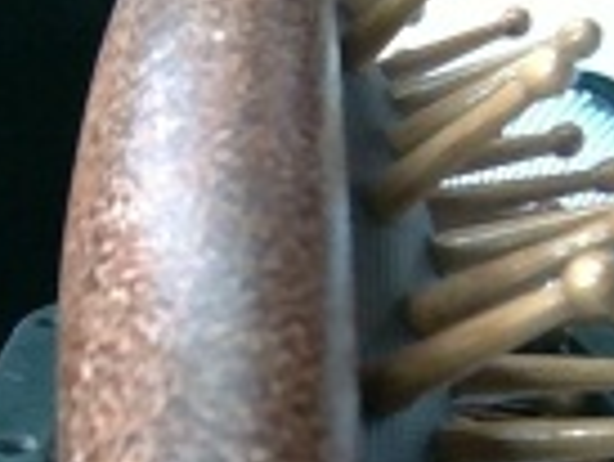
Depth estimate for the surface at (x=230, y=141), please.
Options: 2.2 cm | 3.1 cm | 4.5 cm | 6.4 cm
6.4 cm
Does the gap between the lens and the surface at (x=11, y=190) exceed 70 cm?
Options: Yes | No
Yes
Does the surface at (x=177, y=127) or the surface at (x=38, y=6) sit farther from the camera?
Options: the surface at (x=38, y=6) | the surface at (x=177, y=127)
the surface at (x=38, y=6)
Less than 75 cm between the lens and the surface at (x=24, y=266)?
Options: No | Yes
No
